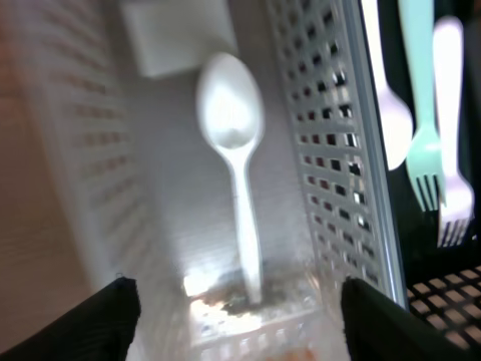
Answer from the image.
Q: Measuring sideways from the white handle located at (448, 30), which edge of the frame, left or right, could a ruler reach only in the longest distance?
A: Left.
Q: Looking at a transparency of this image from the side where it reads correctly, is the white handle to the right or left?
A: Right.
